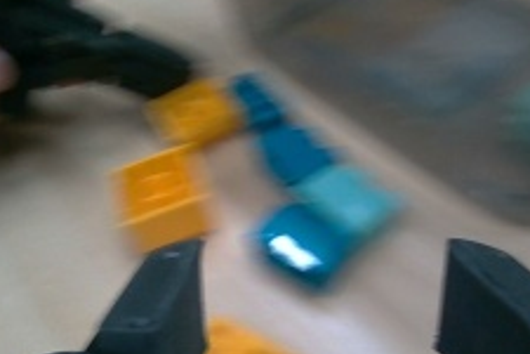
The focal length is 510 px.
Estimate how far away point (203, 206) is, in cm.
19.2
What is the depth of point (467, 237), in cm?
18.4
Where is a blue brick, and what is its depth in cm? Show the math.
Location: (295, 156)
Edge pixels: (264, 167), (314, 140)
Span in pixels = √((314 - 264)² + (167 - 140)²) = 57 px
Actual span ≈ 2.2 cm
Distance = focal length · actual span / span in pixels = 510 · 2.2 / 57 = 19.7 cm
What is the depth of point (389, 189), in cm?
20.2
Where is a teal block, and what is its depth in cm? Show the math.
Location: (340, 192)
Edge pixels: (315, 173), (382, 225)
Span in pixels = √((382 - 315)² + (225 - 173)²) = 85 px
Actual span ≈ 3.2 cm
Distance = focal length · actual span / span in pixels = 510 · 3.2 / 85 = 19.2 cm
